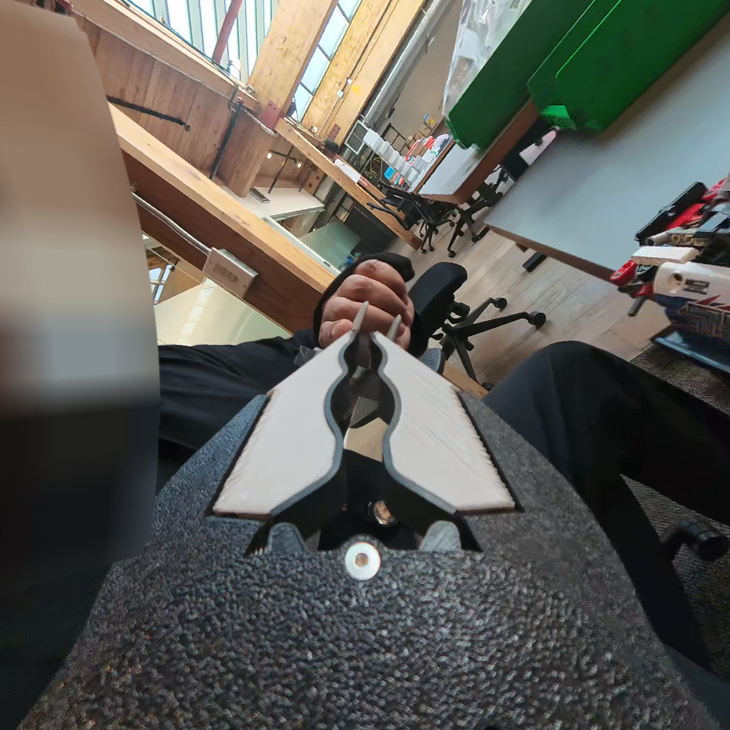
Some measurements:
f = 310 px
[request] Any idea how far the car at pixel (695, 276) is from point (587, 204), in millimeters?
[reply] 267
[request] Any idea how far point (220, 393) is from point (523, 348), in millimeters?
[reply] 1372
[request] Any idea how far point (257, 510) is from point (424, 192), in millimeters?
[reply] 1417
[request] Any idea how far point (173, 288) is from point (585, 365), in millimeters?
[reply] 4533
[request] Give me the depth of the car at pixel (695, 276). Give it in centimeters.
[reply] 14.7
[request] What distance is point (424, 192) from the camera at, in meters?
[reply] 1.247
